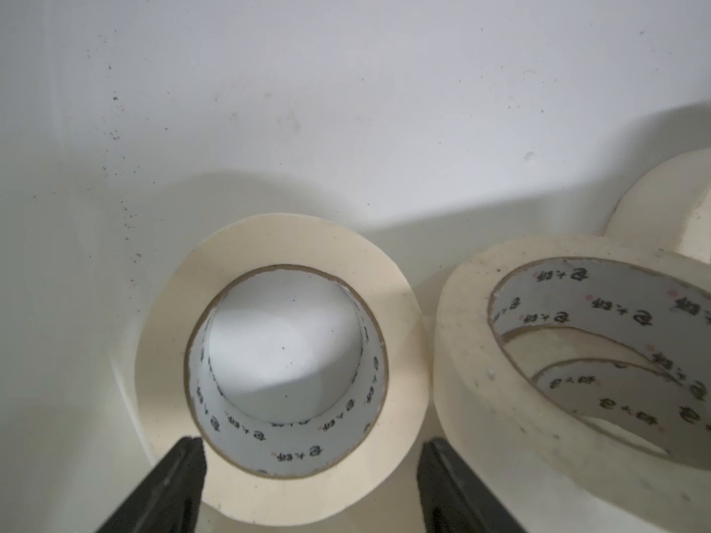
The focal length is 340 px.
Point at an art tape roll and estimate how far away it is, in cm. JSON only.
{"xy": [285, 300], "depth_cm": 16.1}
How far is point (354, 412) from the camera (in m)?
0.149
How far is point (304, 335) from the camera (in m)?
0.163
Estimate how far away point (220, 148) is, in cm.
15.3
